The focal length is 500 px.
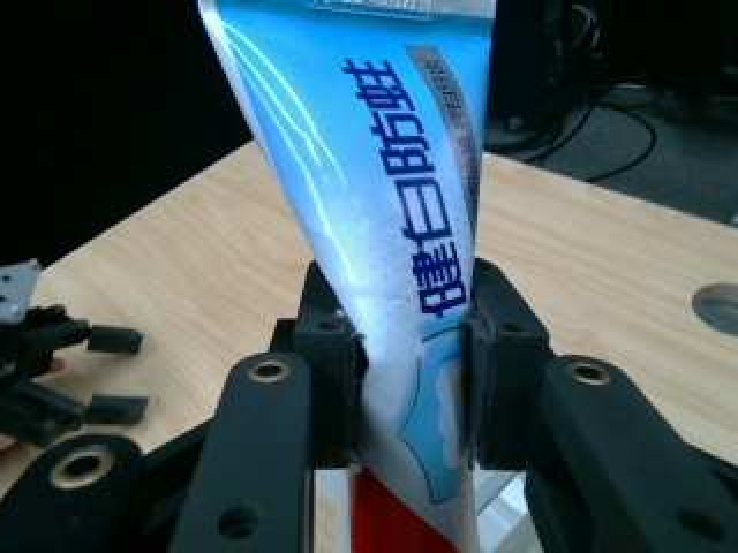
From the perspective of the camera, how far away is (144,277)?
0.491 meters

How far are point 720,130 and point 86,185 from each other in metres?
1.758

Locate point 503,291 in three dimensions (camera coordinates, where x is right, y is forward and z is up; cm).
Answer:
(2.5, 9.2, -0.3)

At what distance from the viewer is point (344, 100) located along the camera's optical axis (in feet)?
0.266

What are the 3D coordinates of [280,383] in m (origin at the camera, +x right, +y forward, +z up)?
(-0.012, 0.070, -0.015)

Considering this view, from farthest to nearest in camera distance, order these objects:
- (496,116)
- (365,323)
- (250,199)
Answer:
(496,116) > (250,199) > (365,323)

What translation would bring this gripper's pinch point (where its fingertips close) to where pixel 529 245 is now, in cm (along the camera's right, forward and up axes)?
(13.0, 31.7, 3.3)

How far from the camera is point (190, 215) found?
21.75 inches

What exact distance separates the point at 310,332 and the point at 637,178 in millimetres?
1636

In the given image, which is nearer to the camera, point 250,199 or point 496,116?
point 250,199

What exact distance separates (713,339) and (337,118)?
356 millimetres

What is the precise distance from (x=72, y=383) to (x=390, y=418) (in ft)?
1.369

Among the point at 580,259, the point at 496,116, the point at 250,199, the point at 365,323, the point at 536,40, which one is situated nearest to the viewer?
the point at 365,323

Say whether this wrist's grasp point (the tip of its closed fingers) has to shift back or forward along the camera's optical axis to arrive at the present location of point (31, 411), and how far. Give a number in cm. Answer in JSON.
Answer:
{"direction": "forward", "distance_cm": 19.8}

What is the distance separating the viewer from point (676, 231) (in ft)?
1.352

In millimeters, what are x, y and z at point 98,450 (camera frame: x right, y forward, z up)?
(-33, 60, -21)

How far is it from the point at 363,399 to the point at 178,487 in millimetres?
31

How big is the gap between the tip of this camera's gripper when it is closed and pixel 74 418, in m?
0.308

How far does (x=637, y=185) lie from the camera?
145.6 cm

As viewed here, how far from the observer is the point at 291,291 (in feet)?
1.445

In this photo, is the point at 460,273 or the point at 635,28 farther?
the point at 635,28

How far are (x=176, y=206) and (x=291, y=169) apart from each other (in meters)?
0.535

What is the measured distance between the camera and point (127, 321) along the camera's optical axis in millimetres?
451

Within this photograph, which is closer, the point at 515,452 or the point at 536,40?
the point at 515,452

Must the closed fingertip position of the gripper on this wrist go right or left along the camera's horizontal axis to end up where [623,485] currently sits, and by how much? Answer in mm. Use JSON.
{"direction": "right", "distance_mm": 20}

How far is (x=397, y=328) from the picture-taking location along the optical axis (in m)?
0.082

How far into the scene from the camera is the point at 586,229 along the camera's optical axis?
1.415ft
